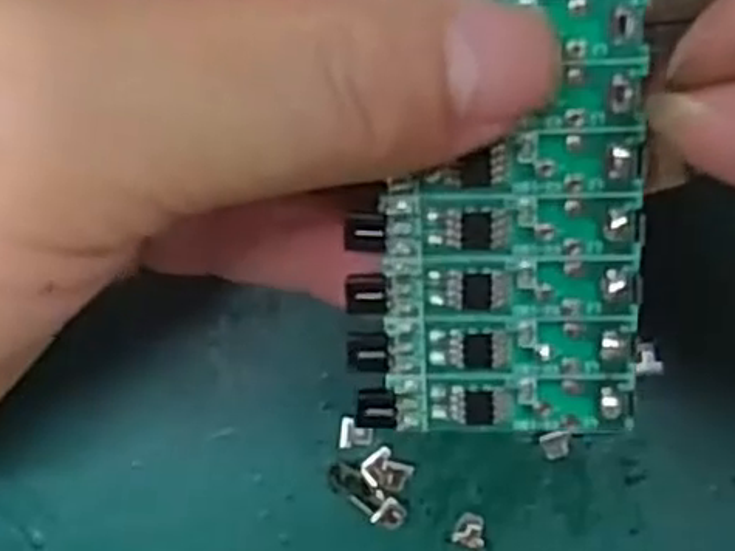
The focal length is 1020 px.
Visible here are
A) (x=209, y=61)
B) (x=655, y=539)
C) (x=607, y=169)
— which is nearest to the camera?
(x=209, y=61)

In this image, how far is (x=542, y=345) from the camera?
0.132m

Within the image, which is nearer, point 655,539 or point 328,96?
point 328,96

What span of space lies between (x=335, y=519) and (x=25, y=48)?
0.367ft

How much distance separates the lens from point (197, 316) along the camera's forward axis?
17.7 cm

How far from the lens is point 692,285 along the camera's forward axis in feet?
0.585

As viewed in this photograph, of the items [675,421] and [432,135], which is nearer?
[432,135]

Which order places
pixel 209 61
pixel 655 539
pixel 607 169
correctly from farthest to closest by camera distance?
pixel 655 539, pixel 607 169, pixel 209 61

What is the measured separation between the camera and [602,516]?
0.179 m

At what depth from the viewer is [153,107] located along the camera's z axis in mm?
90

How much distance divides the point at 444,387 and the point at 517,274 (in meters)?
0.018

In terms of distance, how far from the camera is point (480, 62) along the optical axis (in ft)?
0.364

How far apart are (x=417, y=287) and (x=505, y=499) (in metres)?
0.064

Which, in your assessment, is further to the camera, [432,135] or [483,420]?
[483,420]

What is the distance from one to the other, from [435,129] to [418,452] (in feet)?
0.273

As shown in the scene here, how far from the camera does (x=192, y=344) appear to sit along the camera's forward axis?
0.581 ft

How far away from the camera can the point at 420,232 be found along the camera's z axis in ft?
0.423

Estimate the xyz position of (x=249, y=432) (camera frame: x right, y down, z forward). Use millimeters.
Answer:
(-20, 27, 176)

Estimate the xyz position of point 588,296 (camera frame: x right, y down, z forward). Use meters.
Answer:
(0.028, 0.003, 0.129)

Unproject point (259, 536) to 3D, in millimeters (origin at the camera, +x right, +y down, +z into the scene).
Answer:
(-19, 45, 177)

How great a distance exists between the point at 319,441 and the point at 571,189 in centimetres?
7.2

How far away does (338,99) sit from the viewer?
0.099 metres
